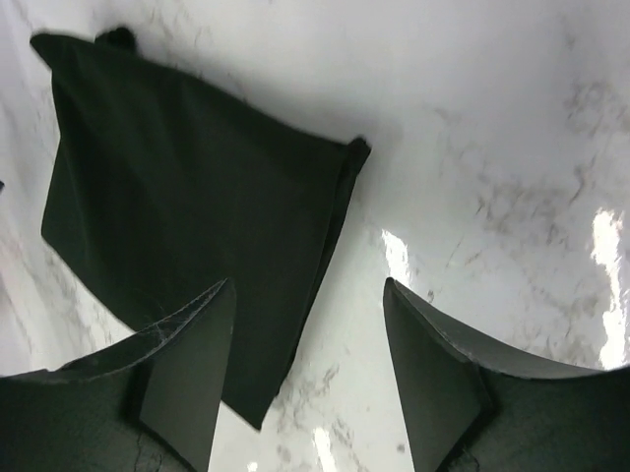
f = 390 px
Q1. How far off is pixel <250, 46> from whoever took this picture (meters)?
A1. 0.209

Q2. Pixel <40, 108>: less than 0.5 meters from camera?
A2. yes

